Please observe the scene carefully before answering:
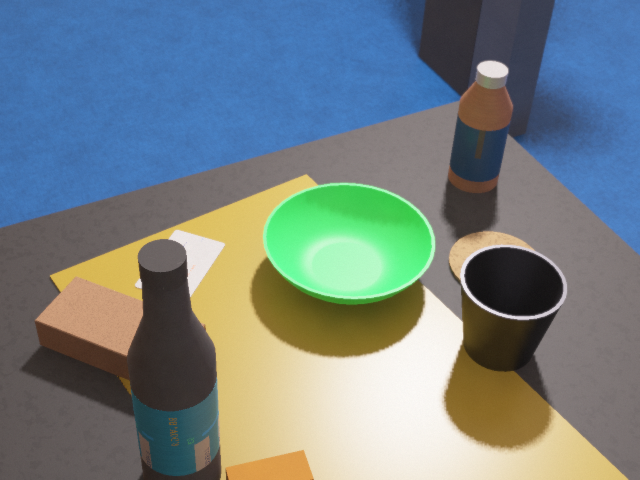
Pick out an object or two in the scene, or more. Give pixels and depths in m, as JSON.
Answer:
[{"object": "cup", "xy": [512, 294], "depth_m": 0.871}]

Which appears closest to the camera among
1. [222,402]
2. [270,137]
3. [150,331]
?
[150,331]

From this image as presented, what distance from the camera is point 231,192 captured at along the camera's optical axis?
101.5cm

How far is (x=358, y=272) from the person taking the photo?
0.925 meters

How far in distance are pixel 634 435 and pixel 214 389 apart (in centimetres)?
36.0

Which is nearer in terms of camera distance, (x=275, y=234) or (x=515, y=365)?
(x=515, y=365)

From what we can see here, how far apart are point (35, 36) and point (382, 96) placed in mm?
893

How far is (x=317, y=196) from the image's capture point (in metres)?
0.961

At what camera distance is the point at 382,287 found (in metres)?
0.911

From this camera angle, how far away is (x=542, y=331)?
0.811 metres

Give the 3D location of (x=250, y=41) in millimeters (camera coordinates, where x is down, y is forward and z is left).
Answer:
(-505, 2488, 177)

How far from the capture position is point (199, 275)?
3.013 ft

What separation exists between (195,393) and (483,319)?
0.264 meters

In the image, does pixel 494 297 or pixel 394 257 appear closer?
pixel 494 297

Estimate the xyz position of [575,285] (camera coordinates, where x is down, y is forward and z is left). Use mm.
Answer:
(43, 933, -244)

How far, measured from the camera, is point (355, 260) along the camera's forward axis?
3.076 ft

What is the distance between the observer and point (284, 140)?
7.157 ft

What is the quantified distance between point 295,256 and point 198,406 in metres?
0.289
